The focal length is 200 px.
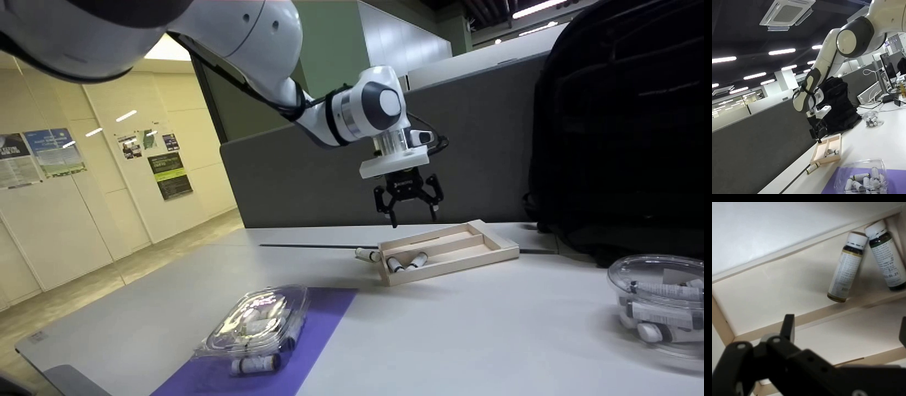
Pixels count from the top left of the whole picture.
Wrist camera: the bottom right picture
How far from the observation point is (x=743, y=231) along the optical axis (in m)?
0.24

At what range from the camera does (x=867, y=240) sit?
216 millimetres

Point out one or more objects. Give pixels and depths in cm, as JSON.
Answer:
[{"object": "dark-banded bottle", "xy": [890, 261], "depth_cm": 21.1}, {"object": "yellow-banded bottle", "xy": [845, 272], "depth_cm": 22.1}]

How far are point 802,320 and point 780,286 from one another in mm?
52

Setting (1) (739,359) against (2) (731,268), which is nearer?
(1) (739,359)

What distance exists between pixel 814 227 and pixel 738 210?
0.295ft

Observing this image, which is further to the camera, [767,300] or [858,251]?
[767,300]

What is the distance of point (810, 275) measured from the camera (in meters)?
0.25

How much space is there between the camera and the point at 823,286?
0.819 ft

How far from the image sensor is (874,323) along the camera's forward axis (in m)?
0.26

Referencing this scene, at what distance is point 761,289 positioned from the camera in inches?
10.08

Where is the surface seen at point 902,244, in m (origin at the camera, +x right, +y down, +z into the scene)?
(0.105, -0.061, 0.221)

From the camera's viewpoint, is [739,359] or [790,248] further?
[790,248]

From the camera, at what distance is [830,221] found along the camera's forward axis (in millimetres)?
226

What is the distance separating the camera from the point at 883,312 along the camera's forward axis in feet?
0.83

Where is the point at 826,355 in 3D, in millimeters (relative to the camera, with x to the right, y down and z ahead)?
(24, 79, 276)

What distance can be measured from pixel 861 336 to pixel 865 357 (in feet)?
0.11

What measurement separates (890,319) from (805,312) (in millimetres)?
110
